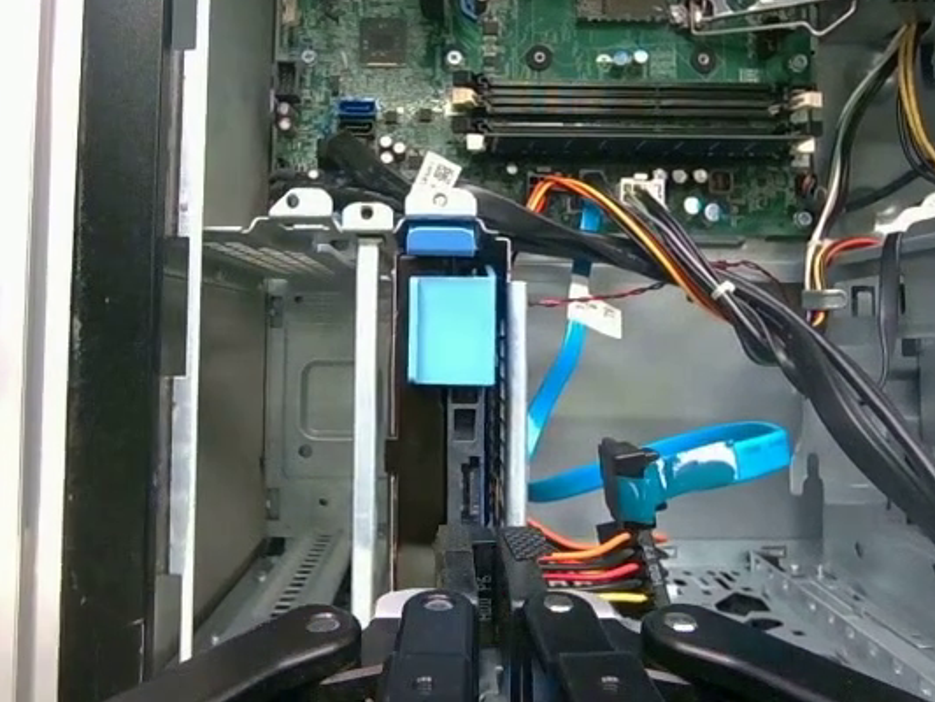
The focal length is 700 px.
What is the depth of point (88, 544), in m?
0.15
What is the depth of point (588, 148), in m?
0.29
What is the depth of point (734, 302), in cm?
25.0
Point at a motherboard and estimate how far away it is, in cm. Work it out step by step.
Position in the image: (486, 14)
Endpoints: (279, 50), (811, 50)
Apparent span = 811 - 279 = 532 px
Real span ≈ 24.2 cm
Distance from the camera = focal length * real span / apparent span = 700 * 24.2 / 532 = 31.8 cm
